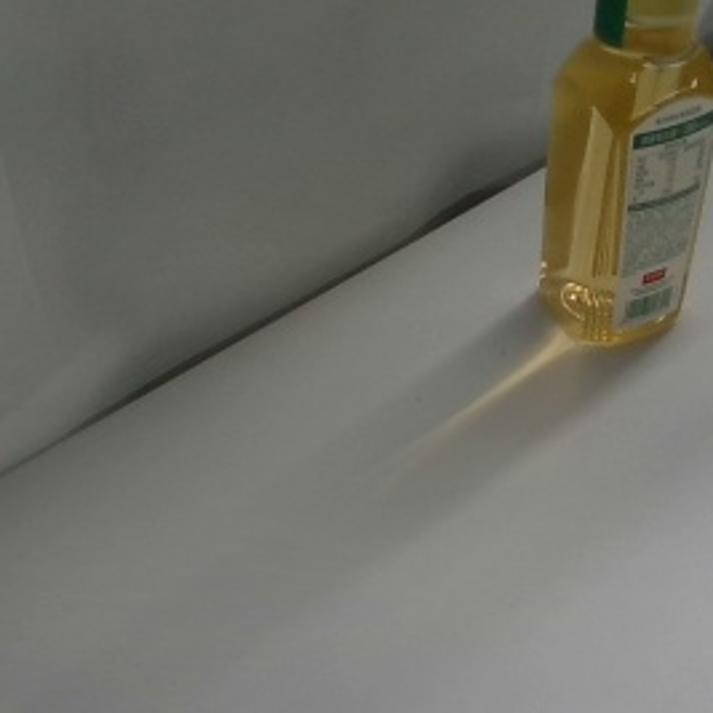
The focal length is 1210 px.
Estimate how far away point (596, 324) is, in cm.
53.3
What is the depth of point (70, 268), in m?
0.484
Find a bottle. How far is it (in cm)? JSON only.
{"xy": [636, 92], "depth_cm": 45.6}
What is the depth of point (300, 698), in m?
0.453
